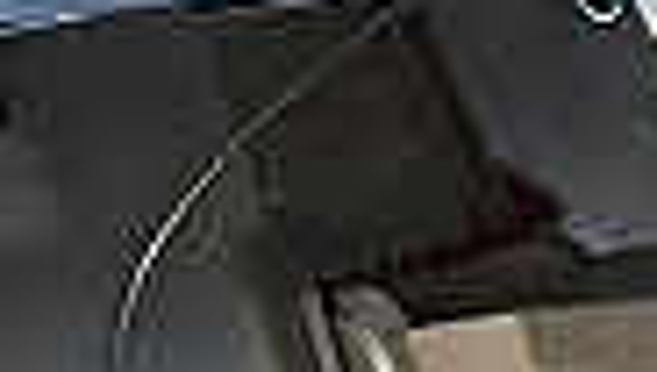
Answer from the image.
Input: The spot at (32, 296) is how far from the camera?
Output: 0.380 m
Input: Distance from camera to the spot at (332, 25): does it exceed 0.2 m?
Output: yes
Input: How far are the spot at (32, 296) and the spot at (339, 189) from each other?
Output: 0.233 m
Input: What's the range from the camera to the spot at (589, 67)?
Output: 0.591 m
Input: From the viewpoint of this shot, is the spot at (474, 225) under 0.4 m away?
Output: no
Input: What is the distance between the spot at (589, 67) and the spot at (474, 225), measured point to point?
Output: 0.192 m
